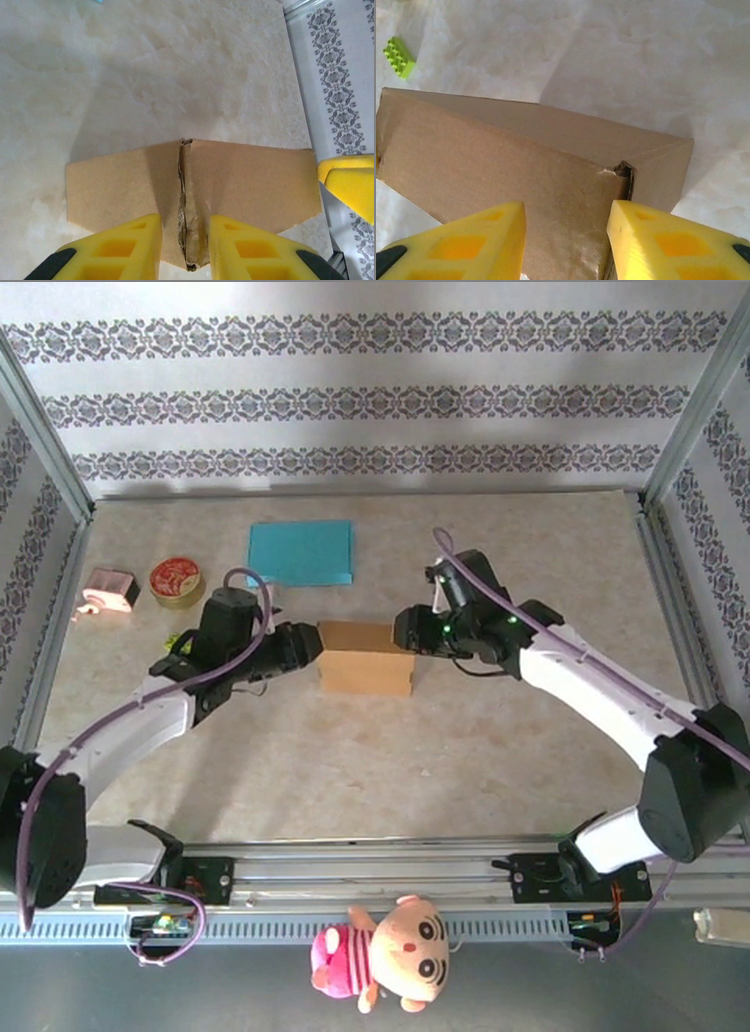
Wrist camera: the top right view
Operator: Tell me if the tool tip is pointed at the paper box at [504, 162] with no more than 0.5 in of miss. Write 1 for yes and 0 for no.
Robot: 0
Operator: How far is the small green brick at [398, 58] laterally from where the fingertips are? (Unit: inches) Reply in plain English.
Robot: Measured sideways from the fingers, the position of the small green brick at [398, 58] is 9.5 in left.
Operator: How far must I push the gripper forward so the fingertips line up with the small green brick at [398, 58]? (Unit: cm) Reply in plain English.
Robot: The small green brick at [398, 58] lies ahead of the gripper tips, along the gripper axis, by 32.9 cm.
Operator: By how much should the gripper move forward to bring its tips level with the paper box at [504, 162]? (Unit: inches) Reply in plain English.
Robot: Depth-wise, along the approach, the paper box at [504, 162] lies in front of the fingers by 1.0 in.
